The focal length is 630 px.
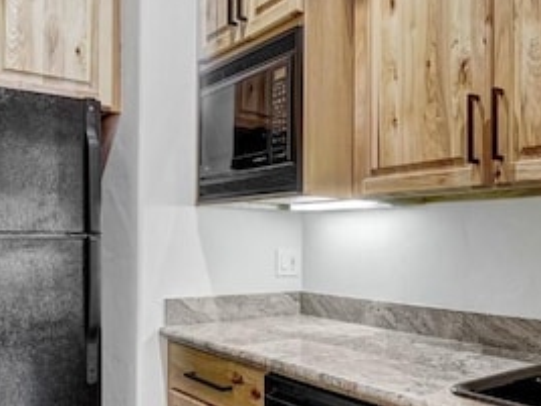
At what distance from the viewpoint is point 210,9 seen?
96.8 inches

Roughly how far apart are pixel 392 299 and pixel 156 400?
974mm

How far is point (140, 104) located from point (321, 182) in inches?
34.5

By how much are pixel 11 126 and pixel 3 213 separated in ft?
0.95

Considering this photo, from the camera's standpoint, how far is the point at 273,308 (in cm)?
267

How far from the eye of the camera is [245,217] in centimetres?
265

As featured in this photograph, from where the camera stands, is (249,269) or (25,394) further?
(249,269)

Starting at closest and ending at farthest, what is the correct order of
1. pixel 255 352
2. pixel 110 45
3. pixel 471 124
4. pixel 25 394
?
1. pixel 471 124
2. pixel 255 352
3. pixel 25 394
4. pixel 110 45

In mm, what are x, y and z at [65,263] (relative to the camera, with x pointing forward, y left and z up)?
(2282, 689, -213)

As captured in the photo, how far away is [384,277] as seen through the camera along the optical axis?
229 cm

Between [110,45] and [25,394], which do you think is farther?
[110,45]

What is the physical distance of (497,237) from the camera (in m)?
1.86

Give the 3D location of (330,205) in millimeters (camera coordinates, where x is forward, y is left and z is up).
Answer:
(2295, -229, -9)

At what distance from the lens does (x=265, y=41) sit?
6.99 feet

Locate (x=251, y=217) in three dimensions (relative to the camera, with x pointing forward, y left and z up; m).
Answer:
(2.66, 0.07, -0.06)

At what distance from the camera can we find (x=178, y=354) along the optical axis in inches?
92.7

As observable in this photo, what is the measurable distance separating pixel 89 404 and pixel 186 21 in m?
1.49

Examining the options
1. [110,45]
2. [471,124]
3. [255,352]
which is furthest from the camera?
[110,45]

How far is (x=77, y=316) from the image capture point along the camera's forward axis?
230 centimetres

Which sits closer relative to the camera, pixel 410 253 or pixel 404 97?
pixel 404 97

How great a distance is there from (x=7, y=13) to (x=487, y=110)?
1.79m

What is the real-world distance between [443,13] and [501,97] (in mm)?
319

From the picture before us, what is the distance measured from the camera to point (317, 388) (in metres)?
1.61
